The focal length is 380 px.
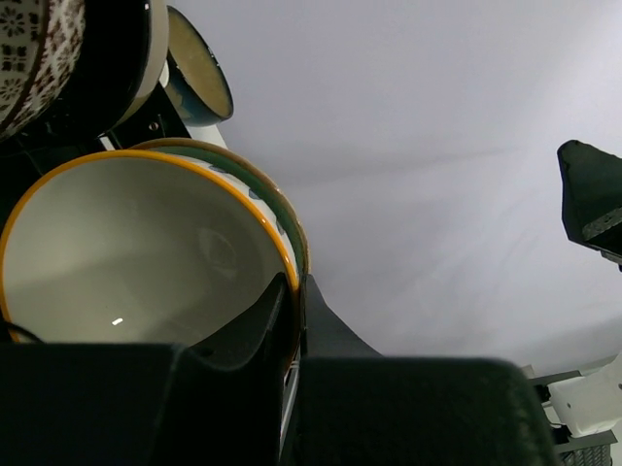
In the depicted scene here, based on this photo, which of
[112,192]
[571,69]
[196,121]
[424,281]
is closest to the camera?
[112,192]

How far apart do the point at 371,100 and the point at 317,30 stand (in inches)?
4.95

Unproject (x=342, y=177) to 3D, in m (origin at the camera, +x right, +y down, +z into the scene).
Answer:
(0.052, -0.093, 0.605)

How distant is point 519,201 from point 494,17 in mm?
264

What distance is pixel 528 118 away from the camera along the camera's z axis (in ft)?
1.78

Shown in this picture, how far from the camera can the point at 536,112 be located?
0.54 m

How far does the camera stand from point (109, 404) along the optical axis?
31 mm

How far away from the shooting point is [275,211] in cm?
16.1

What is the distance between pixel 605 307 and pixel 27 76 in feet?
2.59

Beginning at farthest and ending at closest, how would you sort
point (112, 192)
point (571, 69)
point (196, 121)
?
point (571, 69) > point (196, 121) > point (112, 192)

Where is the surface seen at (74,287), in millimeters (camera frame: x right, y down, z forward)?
(-96, 21, 153)

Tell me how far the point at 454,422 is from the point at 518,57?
621 millimetres

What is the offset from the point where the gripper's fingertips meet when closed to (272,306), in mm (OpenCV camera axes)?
(-4, 2, -43)

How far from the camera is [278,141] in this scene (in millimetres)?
598

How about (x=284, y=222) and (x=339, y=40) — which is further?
(x=339, y=40)

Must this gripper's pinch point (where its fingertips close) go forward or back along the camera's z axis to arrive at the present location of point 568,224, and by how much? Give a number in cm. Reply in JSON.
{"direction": "forward", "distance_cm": 14.1}

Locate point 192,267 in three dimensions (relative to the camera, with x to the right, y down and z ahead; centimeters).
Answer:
(-5.2, 1.4, 16.9)

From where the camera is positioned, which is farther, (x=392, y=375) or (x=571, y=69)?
(x=571, y=69)

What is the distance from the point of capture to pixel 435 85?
0.55m

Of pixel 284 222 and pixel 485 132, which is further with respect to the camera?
pixel 485 132

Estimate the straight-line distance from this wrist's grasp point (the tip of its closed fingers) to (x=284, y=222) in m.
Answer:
0.03

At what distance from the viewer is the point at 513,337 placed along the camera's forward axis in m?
0.66

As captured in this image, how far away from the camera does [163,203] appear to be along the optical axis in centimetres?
15.4

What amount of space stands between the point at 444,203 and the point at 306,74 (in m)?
0.29

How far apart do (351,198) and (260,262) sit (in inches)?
18.57

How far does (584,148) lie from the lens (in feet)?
0.84

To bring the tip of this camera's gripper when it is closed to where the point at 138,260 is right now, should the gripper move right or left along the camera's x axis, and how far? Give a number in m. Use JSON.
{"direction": "left", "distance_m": 0.068}
